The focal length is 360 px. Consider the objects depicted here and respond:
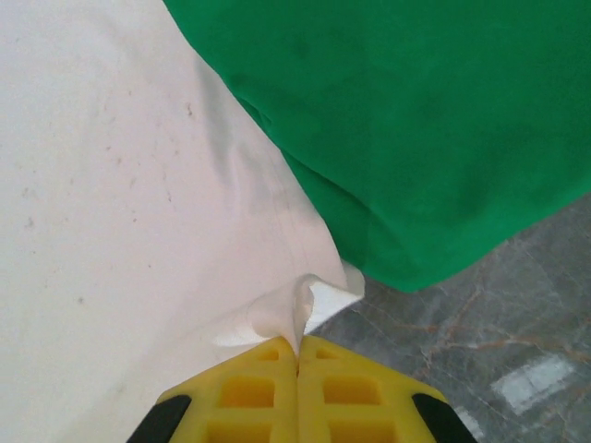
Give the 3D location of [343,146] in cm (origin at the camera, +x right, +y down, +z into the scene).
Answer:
(2.1, -3.4, 17.2)

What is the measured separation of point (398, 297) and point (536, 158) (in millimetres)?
96

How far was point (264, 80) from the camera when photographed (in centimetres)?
18.2

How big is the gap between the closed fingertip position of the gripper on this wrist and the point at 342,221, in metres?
0.094

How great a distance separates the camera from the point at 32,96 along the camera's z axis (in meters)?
0.283

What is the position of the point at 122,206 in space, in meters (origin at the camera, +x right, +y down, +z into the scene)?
(-0.124, -0.009, 0.252)

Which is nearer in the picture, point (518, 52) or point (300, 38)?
point (518, 52)

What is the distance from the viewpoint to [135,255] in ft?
0.809

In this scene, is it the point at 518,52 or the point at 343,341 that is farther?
the point at 343,341

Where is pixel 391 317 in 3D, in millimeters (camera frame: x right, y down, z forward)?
(51, 55, 200)

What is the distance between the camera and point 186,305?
0.763 ft

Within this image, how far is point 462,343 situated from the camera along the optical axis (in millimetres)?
189

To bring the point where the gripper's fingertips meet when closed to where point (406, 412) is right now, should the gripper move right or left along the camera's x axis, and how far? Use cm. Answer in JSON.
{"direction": "right", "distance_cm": 1.7}

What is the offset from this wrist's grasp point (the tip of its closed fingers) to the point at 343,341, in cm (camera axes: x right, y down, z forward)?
(2.5, 3.5, 11.2)

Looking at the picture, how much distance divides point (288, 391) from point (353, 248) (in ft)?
0.390

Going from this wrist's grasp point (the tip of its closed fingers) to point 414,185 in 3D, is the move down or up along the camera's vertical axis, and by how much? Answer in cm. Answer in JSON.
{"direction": "up", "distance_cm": 5.1}

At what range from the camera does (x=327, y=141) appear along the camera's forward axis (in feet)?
0.571

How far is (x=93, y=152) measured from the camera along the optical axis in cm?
26.3

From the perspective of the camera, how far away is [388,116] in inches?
6.64

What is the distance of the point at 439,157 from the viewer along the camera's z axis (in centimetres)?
16.4

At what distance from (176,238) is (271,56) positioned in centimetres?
13.0

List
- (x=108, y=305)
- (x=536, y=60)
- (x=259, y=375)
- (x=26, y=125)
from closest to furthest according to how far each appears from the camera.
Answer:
(x=259, y=375)
(x=536, y=60)
(x=108, y=305)
(x=26, y=125)

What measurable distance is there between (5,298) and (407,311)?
0.970ft

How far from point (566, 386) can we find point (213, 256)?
20.2 cm

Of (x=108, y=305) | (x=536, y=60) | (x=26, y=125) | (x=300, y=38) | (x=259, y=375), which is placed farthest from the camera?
(x=26, y=125)

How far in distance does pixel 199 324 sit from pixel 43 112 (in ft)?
0.685

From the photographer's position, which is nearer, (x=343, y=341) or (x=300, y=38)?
(x=300, y=38)
